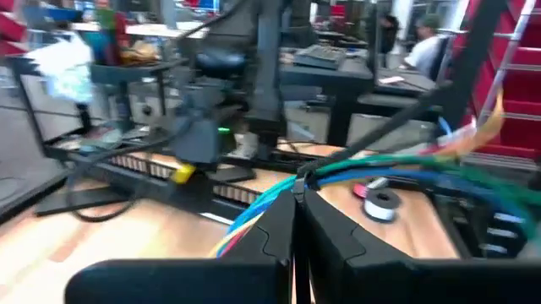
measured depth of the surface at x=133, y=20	272.1 cm
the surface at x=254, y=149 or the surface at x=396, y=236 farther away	the surface at x=254, y=149
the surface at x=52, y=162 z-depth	224.9 cm
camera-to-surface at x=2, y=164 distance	218.6 cm
